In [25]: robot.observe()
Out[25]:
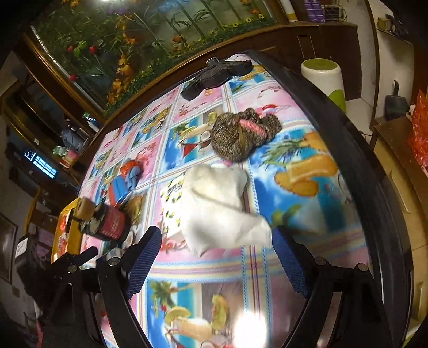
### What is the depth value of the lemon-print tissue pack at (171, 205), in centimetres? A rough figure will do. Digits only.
18

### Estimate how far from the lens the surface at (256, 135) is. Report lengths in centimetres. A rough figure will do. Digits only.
18

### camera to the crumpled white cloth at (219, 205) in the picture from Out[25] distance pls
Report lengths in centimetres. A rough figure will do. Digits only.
14

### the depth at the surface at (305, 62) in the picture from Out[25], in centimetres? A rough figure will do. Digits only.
77

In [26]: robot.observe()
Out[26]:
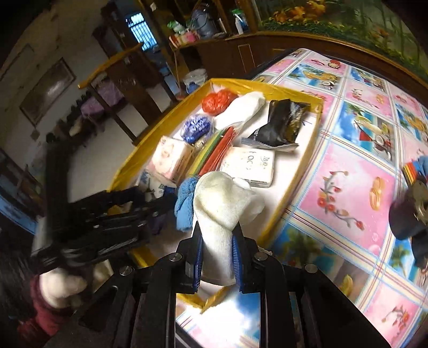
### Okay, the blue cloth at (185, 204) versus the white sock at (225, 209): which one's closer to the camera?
white sock

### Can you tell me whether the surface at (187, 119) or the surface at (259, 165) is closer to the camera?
surface at (259, 165)

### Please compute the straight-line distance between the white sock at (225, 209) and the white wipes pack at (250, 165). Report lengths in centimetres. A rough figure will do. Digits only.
10

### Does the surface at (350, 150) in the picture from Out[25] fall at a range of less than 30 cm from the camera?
Yes.

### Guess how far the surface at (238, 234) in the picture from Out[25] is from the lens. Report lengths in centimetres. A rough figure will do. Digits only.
14

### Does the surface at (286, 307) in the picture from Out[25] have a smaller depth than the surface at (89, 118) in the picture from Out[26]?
Yes.

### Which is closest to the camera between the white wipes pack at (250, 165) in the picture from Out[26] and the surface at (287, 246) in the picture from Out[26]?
surface at (287, 246) in the picture from Out[26]

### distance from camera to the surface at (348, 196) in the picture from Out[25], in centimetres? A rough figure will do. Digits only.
11

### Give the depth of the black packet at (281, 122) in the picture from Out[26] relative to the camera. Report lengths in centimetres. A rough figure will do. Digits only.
20

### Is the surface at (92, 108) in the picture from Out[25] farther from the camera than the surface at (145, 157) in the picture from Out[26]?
Yes.

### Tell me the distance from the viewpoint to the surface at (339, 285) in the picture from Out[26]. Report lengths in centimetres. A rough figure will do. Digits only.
11

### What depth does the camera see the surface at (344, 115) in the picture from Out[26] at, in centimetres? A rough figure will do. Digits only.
22

